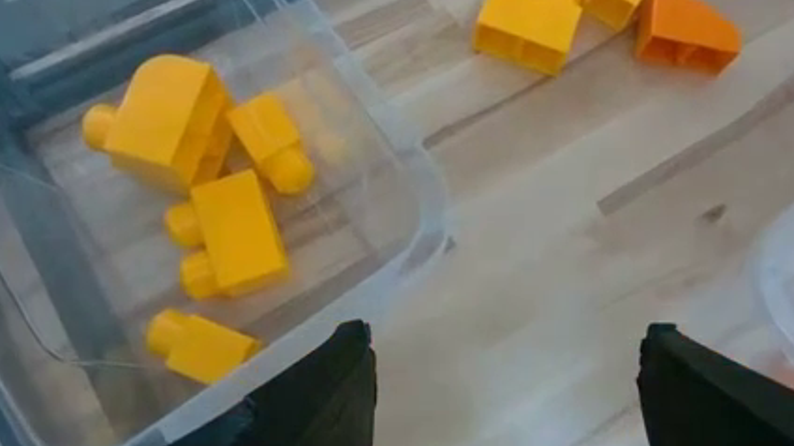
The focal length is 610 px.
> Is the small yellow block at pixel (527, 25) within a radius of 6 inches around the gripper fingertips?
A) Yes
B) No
B
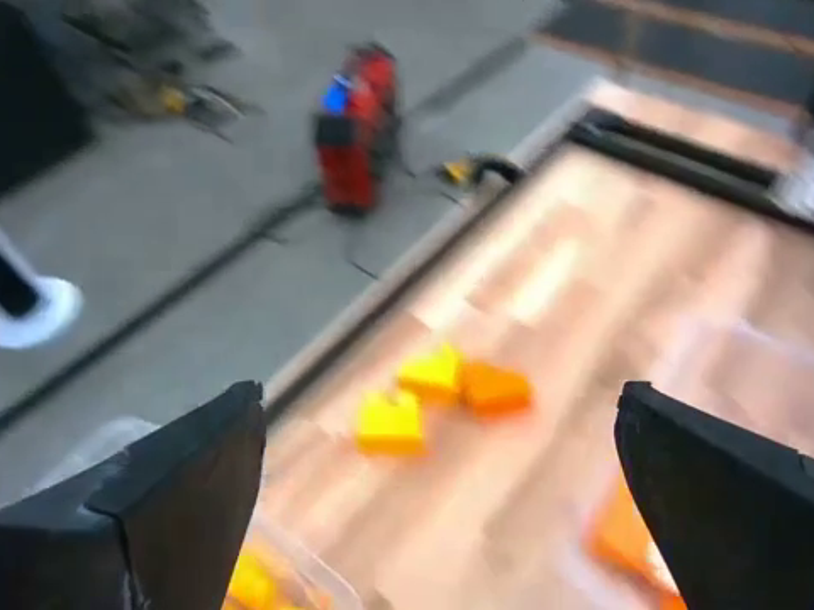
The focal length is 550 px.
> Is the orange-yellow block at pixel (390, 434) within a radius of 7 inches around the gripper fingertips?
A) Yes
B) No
B
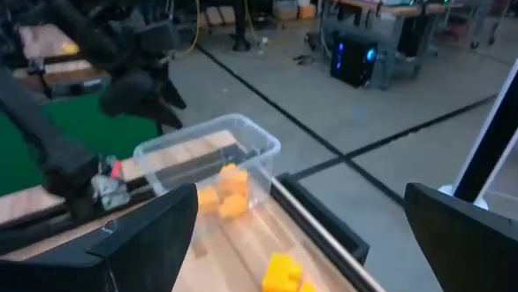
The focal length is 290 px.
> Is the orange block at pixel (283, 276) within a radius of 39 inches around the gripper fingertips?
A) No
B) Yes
B
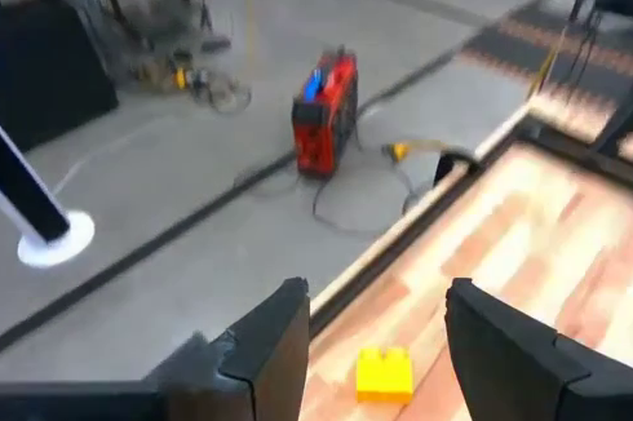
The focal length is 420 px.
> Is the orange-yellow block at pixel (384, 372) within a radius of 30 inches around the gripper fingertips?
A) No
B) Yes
B
